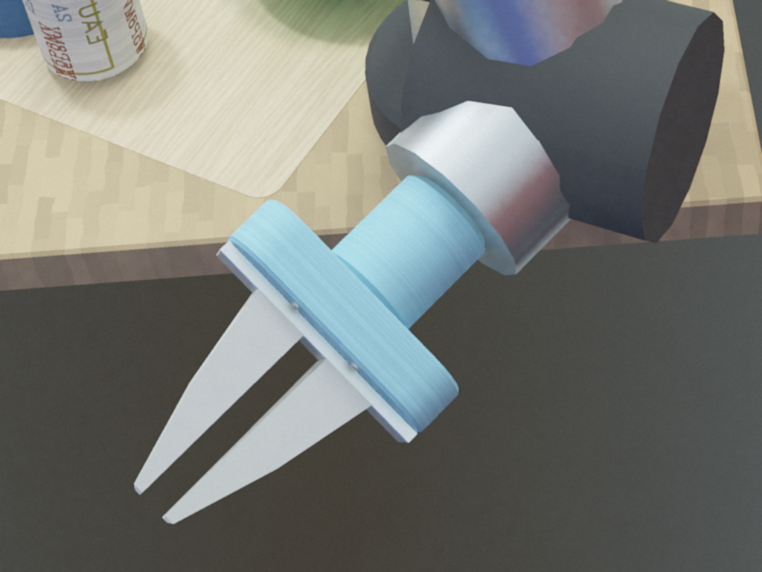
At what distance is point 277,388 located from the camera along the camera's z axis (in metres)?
1.69

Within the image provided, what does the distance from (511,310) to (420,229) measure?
100.1 centimetres

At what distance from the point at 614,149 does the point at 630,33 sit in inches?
1.88

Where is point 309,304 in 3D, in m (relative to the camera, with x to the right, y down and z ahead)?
(-0.029, 0.008, 0.708)

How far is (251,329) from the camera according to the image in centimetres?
71.6

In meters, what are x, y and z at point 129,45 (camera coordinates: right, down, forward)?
(-0.139, -0.132, 0.983)

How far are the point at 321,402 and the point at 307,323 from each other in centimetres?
3.3

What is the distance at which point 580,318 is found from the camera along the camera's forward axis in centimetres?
170.1

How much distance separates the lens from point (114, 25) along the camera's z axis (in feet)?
3.17

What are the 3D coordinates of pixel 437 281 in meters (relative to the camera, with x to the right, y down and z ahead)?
(0.023, -0.002, 0.728)

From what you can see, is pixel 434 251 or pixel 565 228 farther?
pixel 565 228

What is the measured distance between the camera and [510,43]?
0.71 m

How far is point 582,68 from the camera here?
70.8cm

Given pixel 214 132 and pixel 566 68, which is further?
pixel 214 132

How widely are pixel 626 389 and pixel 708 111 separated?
895 mm

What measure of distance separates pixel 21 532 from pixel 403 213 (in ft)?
3.24

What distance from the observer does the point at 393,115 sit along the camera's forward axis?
910 mm

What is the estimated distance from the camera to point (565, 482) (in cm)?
159.1

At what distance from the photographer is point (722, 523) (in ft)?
5.08

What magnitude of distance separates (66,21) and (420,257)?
0.32 meters
